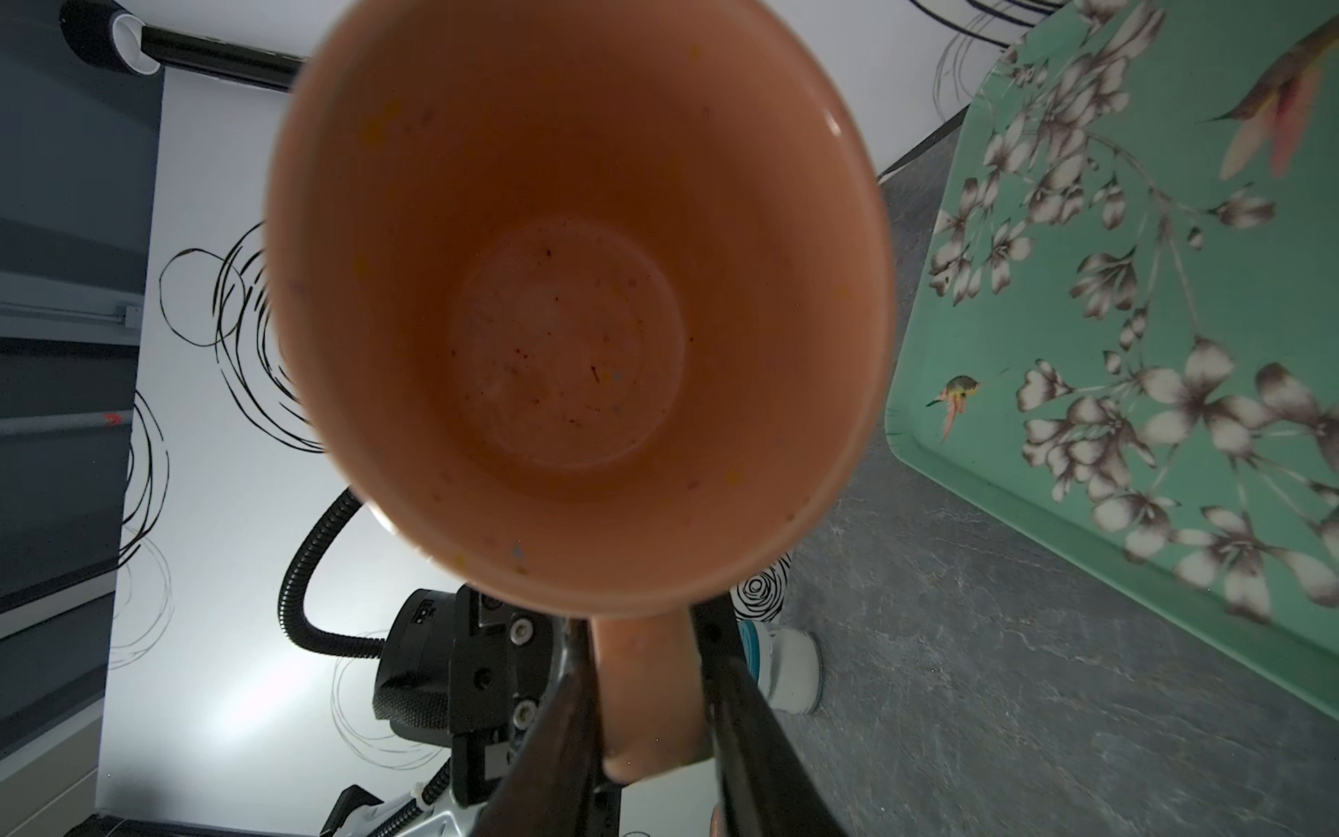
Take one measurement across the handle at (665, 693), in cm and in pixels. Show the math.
Actual size ≈ 1.7 cm
Edges: (600, 700), (701, 690)
Size in the image = √((701 − 600)² + (700 − 690)²) = 101 px
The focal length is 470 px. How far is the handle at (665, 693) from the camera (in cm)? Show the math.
Depth = focal length × actual size ÷ size in the image = 470 × 1.7 ÷ 101 = 7.9 cm
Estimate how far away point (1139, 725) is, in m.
0.22
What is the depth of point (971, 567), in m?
0.33
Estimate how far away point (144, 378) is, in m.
0.65
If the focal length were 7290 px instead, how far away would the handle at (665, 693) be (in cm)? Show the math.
Depth = focal length × actual size ÷ size in the image = 7290 × 1.7 ÷ 101 = 122.7 cm
